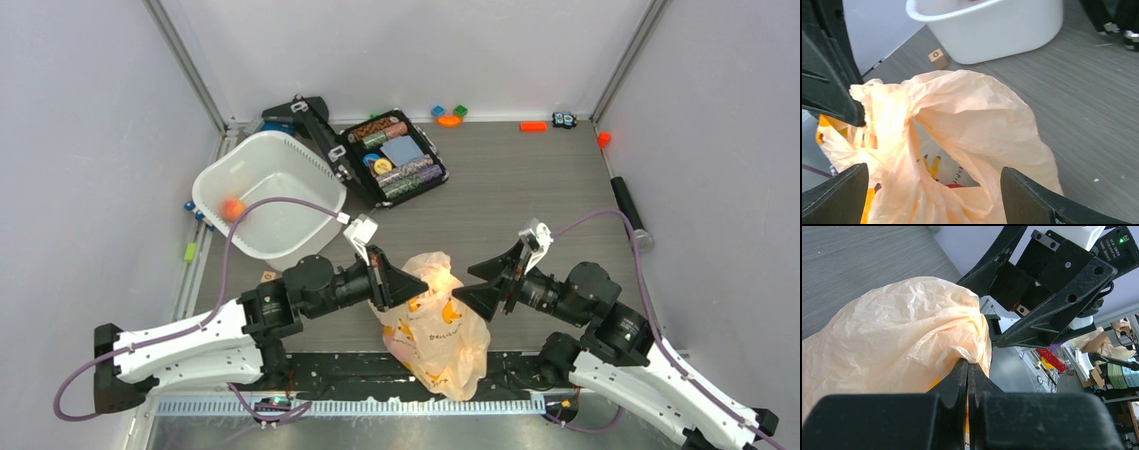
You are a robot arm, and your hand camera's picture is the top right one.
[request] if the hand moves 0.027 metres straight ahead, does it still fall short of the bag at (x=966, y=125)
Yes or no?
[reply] Yes
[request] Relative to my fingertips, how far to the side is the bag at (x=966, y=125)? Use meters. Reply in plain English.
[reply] 0.022 metres right or so.
